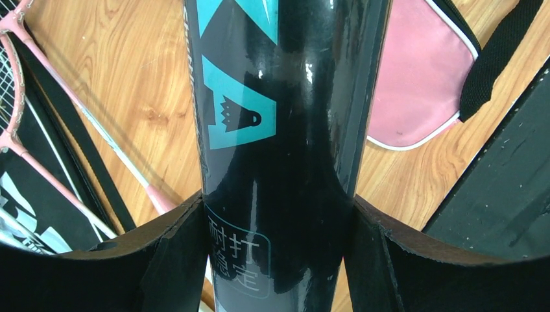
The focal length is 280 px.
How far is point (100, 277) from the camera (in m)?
0.05
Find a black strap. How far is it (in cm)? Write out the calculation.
Position in the image: (506, 37)
Edges: (483, 50), (507, 63)
Size in the image = √((507 - 483)² + (63 - 50)²) = 27 px
Physical size ≈ 1.8 cm
Depth = focal length × physical size / size in the image = 280 × 1.8 / 27 = 18.7 cm
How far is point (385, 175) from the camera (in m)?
0.25
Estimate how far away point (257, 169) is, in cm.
8.8
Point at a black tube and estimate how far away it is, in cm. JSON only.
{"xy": [285, 53], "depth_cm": 7.4}
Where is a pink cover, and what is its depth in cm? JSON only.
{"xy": [429, 52], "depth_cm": 21.0}
